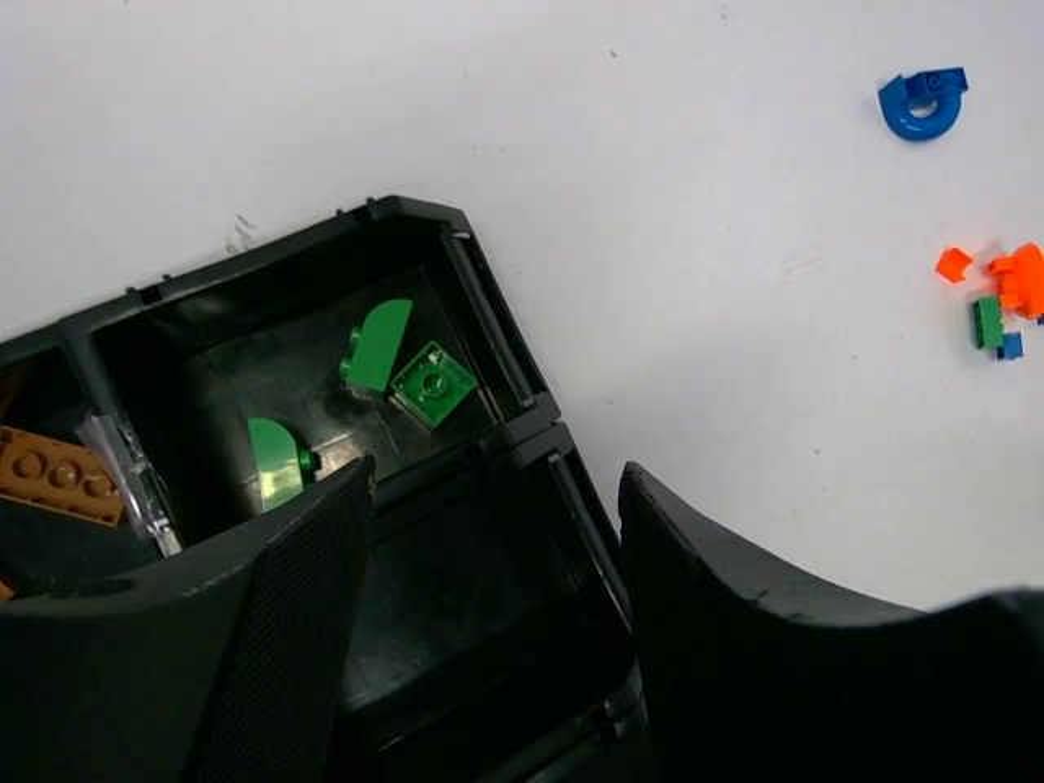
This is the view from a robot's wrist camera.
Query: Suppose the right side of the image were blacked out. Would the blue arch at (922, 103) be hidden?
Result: Yes.
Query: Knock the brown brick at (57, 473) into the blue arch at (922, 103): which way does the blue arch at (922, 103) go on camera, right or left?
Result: Right.
